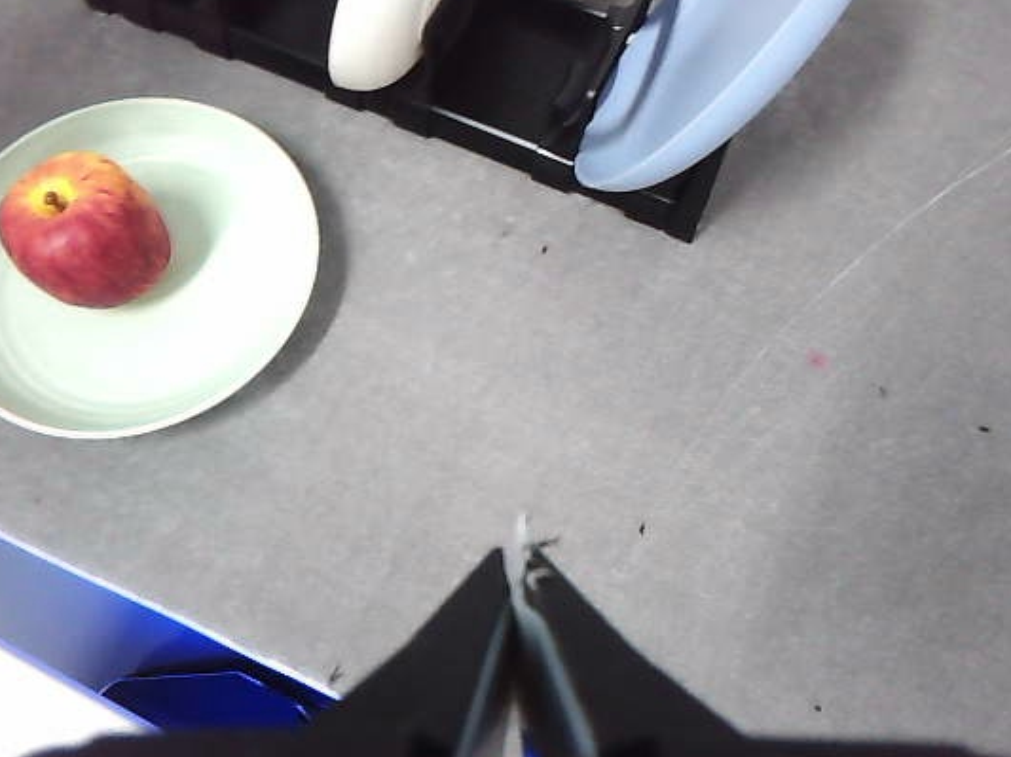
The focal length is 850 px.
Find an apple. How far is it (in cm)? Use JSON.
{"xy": [82, 232], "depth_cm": 40.4}
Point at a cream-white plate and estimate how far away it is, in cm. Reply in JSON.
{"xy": [50, 365], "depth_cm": 44.6}
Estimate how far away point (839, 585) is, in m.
0.419
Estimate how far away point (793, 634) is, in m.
0.411
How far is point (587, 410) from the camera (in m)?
0.448
